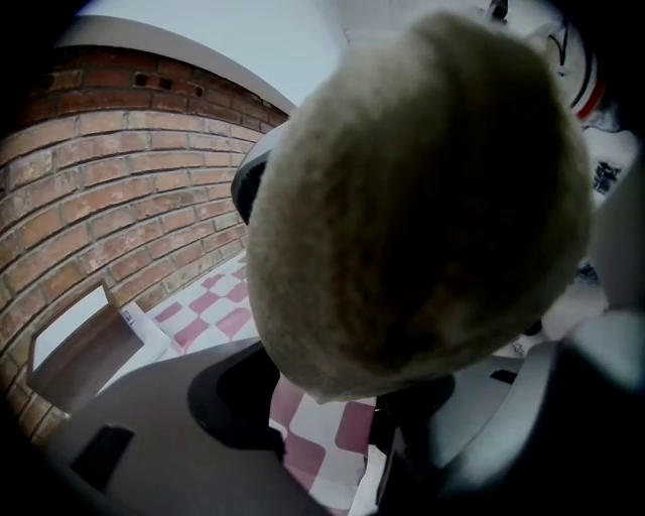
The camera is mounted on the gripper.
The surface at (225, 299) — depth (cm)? 38.9 cm.
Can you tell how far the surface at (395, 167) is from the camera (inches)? 1.6 in.
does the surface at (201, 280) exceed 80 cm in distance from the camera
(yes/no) No.
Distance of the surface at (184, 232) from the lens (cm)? 38.0 cm.
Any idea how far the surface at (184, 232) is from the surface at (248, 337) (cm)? 38.1 cm.
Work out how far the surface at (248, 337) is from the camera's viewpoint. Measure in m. 0.300 m.
